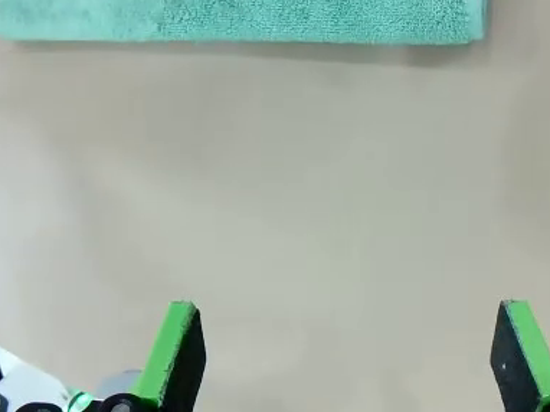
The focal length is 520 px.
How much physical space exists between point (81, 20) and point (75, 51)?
2.3 centimetres

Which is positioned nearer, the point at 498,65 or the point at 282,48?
the point at 498,65

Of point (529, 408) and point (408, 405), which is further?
point (408, 405)

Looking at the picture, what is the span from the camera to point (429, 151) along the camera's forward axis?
0.261 m

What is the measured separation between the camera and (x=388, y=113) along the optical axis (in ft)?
0.867

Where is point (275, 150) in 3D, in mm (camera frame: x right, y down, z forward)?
(0, -32, 299)

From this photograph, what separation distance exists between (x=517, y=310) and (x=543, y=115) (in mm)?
153

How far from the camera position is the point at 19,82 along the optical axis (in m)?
0.377

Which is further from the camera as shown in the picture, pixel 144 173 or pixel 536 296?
pixel 144 173

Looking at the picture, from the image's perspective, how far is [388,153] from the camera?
0.271m

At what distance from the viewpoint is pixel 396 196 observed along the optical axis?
27.6 centimetres

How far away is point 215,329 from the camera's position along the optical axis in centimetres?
36.3

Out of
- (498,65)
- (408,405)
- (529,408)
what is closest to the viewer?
(529,408)

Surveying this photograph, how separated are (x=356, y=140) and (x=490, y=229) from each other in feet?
0.284

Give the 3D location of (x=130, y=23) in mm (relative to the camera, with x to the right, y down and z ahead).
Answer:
(-95, -114, 311)

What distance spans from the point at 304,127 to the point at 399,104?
55 mm

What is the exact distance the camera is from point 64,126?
1.204ft

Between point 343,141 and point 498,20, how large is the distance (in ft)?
0.343

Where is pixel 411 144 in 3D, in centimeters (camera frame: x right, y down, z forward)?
(7.1, -3.2, 26.4)

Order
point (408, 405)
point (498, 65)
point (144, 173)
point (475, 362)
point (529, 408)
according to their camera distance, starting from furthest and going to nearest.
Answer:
point (144, 173), point (408, 405), point (475, 362), point (498, 65), point (529, 408)

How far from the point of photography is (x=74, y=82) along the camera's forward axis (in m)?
0.351

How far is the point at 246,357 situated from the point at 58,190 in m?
0.194

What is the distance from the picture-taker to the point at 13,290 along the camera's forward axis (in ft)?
1.537
